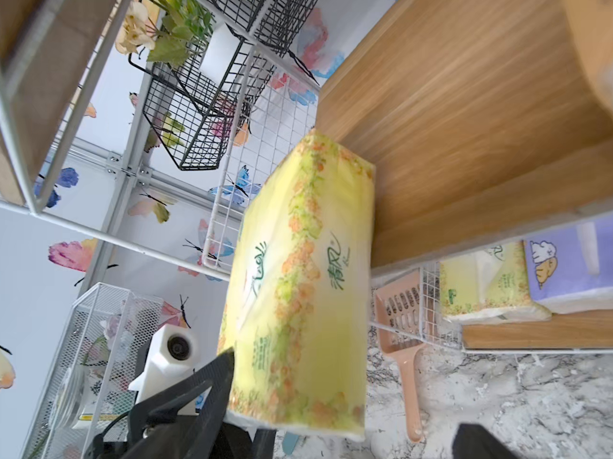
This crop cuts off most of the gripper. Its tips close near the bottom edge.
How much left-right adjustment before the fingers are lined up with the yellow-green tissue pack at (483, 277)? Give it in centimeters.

With respect to the gripper tips, the lateral displacement of the yellow-green tissue pack at (483, 277) is 17 centimeters to the right.

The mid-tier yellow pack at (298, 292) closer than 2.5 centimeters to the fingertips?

no

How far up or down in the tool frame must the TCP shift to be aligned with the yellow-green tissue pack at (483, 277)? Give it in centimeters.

The gripper's vertical error to the yellow-green tissue pack at (483, 277), expressed in its own frame, is 6 centimeters down.

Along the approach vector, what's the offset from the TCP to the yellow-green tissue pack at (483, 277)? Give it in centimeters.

Along where the gripper points, the separation between its tips and the yellow-green tissue pack at (483, 277) is 22 centimeters.

